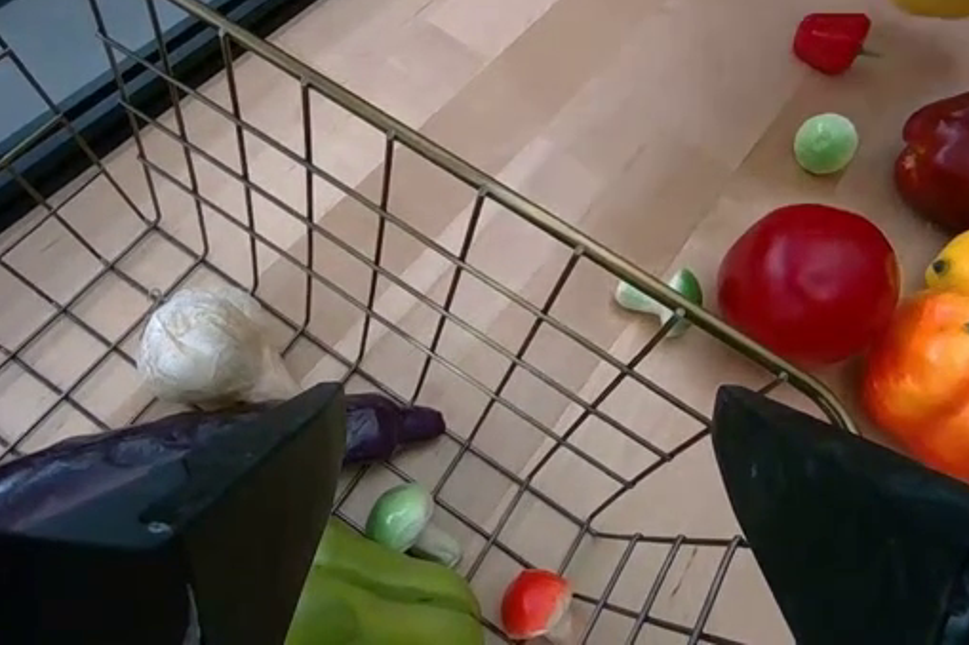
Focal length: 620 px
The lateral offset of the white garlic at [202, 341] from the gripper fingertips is 10.6 centimetres to the left.
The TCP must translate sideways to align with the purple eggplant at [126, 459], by 12.4 centimetres to the left.
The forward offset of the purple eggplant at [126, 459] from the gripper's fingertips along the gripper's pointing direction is 7.5 centimetres.
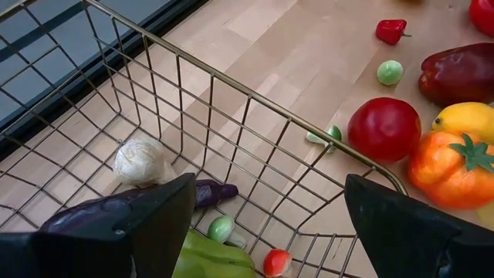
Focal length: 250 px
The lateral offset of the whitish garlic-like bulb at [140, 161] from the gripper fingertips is 10.5 centimetres to the left.
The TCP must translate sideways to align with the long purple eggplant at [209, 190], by 4.6 centimetres to the left.
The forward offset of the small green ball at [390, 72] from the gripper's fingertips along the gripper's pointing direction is 23.1 centimetres.
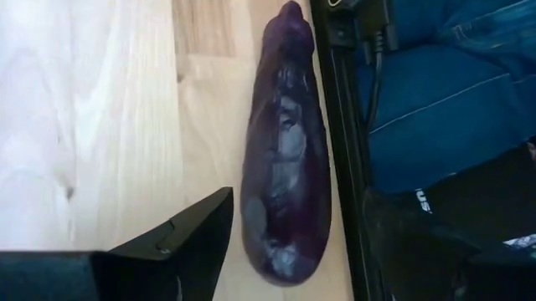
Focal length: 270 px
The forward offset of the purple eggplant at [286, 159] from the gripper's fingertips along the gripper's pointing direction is 2.4 centimetres.
